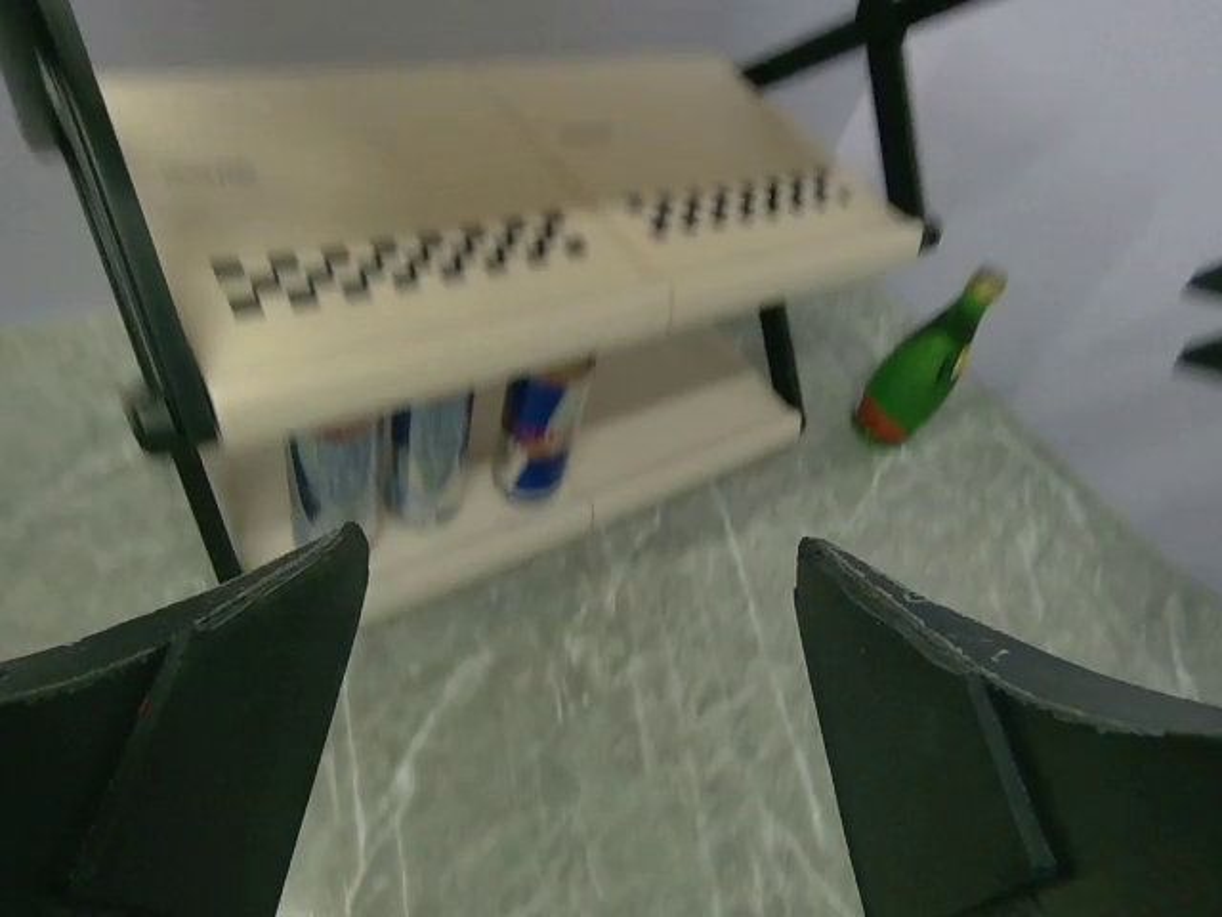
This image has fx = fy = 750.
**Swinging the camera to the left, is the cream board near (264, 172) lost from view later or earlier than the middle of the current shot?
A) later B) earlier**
A

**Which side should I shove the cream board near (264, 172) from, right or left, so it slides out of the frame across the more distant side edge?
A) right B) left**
B

